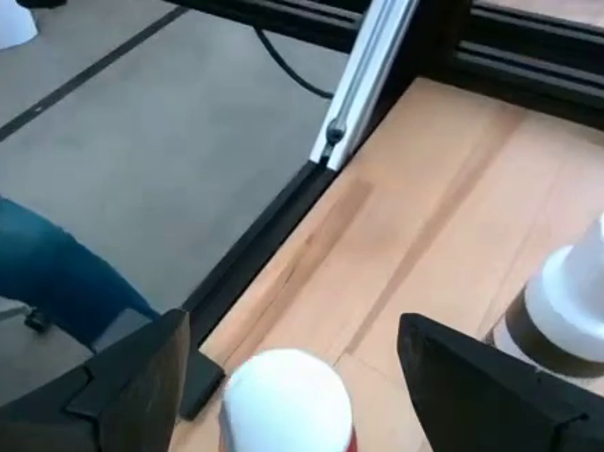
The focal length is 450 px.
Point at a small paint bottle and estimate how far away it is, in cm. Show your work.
Position in the image: (288, 447)
Edges: (220, 424), (352, 424)
Span in the image = 352 - 220 = 132 px
Actual span ≈ 2.6 cm
Distance from the camera = focal length · actual span / span in the image = 450 · 2.6 / 132 = 8.9 cm
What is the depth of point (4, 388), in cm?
106.1
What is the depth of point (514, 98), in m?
0.283
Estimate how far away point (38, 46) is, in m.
2.005
